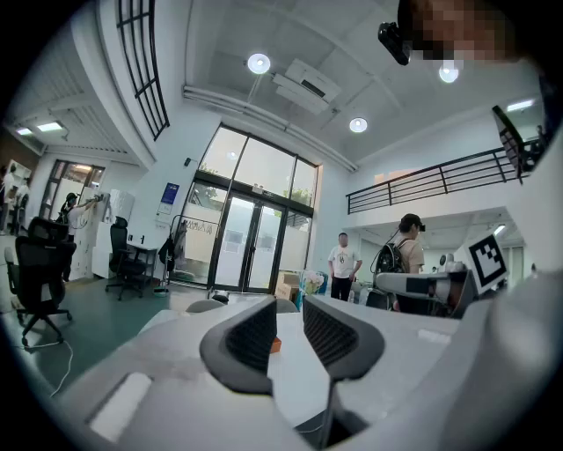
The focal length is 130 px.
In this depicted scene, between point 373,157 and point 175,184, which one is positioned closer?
point 175,184

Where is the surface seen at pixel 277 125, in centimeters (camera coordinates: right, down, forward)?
(-20.7, -284.3, 308.7)

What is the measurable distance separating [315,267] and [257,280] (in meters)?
1.56

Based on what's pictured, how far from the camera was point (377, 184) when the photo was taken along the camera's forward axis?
326.5 cm

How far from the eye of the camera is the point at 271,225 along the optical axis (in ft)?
11.03

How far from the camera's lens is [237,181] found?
301.5 cm

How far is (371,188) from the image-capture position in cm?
346.5

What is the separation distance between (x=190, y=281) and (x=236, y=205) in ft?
6.59

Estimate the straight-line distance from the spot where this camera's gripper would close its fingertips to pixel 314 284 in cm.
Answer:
72.5

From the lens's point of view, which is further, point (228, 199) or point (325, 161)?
point (325, 161)

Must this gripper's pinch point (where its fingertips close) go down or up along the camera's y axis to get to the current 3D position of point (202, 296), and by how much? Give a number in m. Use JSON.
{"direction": "down", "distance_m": 1.228}

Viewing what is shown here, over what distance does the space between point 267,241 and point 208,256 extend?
1.42 m

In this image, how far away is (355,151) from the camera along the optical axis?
3948mm

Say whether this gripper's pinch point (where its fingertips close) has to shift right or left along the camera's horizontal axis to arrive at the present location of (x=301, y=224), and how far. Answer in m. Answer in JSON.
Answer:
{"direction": "right", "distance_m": 0.452}

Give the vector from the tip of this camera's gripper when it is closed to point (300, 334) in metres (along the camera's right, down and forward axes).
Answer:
(0.077, 0.531, 0.514)

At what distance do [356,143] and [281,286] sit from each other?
16.731 ft

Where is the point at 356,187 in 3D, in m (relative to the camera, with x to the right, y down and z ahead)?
(2.407, -1.419, 4.041)

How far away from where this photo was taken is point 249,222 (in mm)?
3127

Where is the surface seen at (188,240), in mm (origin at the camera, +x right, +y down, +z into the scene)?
(-2065, 230, 2476)

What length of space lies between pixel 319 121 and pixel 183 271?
5499mm

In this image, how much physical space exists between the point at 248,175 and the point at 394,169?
4.05 metres

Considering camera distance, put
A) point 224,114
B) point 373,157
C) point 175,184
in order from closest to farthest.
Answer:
point 175,184 → point 224,114 → point 373,157

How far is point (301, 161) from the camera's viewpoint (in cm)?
395.5

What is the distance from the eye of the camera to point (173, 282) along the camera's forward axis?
2.21 meters

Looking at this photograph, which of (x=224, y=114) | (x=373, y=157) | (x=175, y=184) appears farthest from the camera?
(x=373, y=157)

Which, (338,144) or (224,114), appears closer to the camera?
(224,114)

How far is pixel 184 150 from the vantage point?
2.27m
